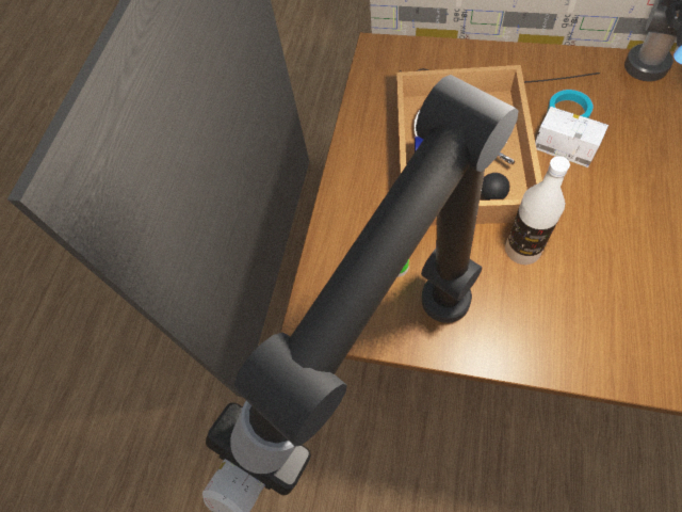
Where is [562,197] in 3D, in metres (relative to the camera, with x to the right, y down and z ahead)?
(0.398, -0.105, 0.962)

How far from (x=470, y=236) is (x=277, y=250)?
1.14m

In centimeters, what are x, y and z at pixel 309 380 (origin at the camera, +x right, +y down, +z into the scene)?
(-3.0, 11.7, 50.4)

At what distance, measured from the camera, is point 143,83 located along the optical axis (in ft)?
3.12

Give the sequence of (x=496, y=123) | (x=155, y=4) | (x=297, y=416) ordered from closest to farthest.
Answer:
(x=297, y=416)
(x=496, y=123)
(x=155, y=4)

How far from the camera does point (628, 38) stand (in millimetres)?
1599

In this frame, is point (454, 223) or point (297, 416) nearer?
point (297, 416)

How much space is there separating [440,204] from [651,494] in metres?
1.39

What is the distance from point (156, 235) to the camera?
1.06m

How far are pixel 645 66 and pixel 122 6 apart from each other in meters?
1.19

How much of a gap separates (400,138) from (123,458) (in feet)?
4.26

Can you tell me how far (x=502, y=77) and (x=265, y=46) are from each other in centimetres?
65.5

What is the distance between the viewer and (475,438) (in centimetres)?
159.9

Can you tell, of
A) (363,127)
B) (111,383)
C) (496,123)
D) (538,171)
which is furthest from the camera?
(111,383)

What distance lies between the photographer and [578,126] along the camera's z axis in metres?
1.19

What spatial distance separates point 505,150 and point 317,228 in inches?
19.23

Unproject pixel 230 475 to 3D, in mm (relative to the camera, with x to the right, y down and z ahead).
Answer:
(-136, 271, 661)

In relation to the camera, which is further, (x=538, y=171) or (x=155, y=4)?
(x=538, y=171)

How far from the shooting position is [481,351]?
41.82 inches

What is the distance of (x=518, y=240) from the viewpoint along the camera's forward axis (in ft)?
3.52

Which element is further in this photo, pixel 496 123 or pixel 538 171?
pixel 538 171

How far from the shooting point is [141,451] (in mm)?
1678

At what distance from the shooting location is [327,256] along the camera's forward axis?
1.20 metres
